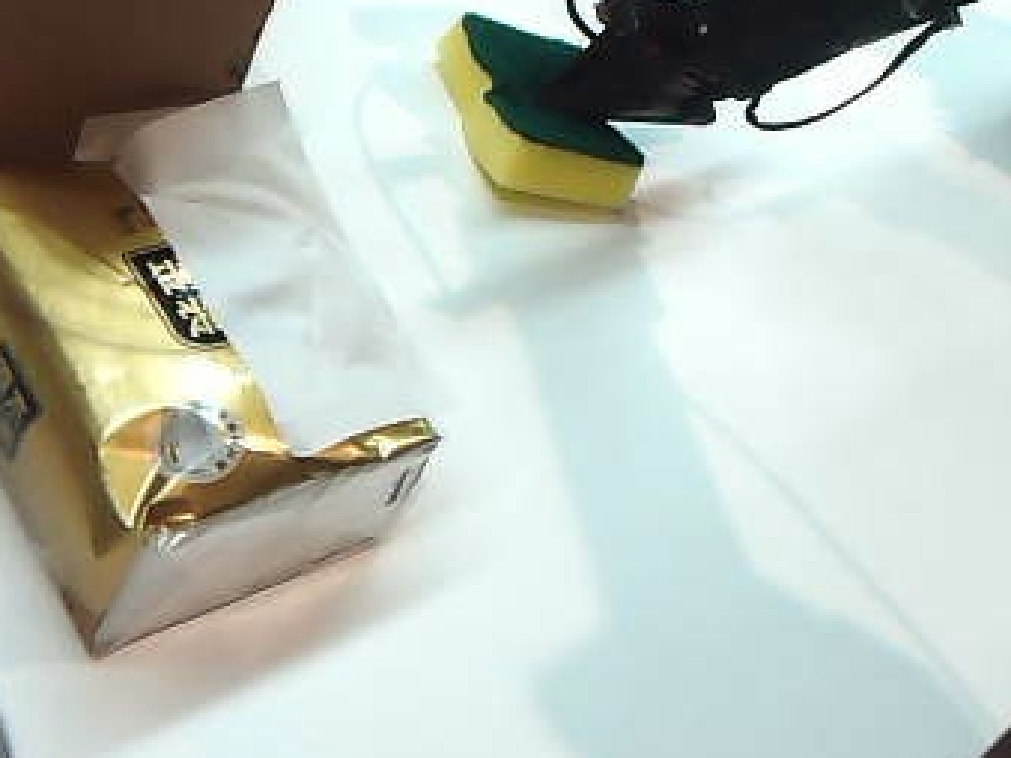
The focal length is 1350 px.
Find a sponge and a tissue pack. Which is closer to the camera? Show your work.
Sponge: at (538, 150), depth ~ 59.5 cm
Tissue pack: at (168, 502), depth ~ 35.7 cm
Compare the depths: 35.7 < 59.5
Closer: tissue pack
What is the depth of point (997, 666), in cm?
54.9
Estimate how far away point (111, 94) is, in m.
0.423
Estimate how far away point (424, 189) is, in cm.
58.6
